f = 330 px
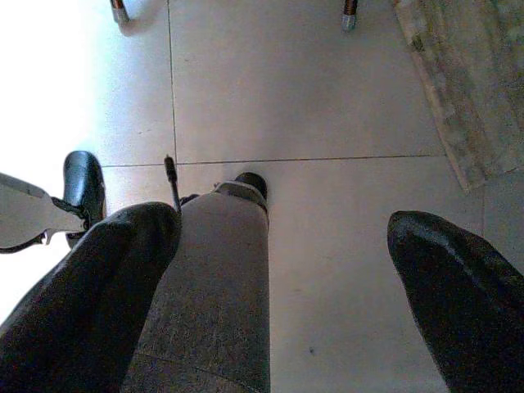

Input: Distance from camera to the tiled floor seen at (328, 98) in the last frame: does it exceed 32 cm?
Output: yes
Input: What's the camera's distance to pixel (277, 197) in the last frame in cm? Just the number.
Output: 59.2
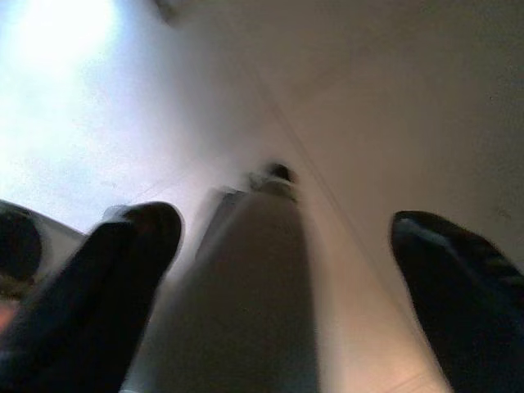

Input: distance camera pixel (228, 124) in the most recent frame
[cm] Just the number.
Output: 57.6
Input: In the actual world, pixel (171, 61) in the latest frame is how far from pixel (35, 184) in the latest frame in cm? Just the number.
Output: 34.6
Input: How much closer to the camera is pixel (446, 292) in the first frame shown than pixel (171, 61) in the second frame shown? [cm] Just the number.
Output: 50.0
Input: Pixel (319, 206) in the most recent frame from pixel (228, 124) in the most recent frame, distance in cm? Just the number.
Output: 21.1
